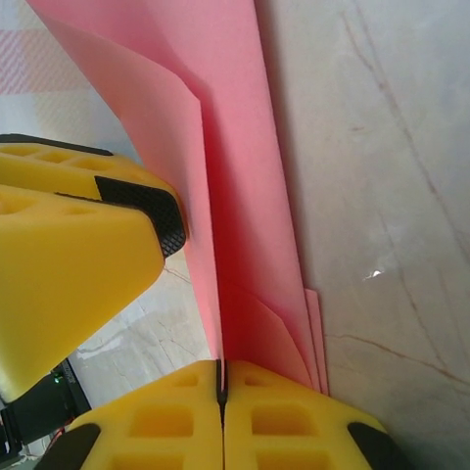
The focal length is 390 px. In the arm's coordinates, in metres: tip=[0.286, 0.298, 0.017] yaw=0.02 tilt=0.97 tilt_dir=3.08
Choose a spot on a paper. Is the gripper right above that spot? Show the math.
Paper: pixel (161, 59)
Spot straight below the gripper: (247, 368)
Gap right in the image ~ -0.024 m
Gap up in the image ~ 0.072 m
Image right, in the arm's axes = (cos(yaw), sin(yaw)) = (cos(0.02), sin(0.02)) = (1.000, 0.020)
Image up, in the arm's axes = (-sin(yaw), cos(yaw)) = (-0.020, 1.000)
Move = gap right * image right + gap up * image up = -0.024 * (1.000, 0.020) + 0.072 * (-0.020, 1.000) = (-0.025, 0.072) m
Target = tip + move = (0.286, 0.298) + (-0.025, 0.072) = (0.261, 0.370) m
Distance to move = sqrt((-0.025)**2 + 0.072**2) = 0.076 m
Lined up (within 0.02 m)? 0.076 >= 0.02, so no
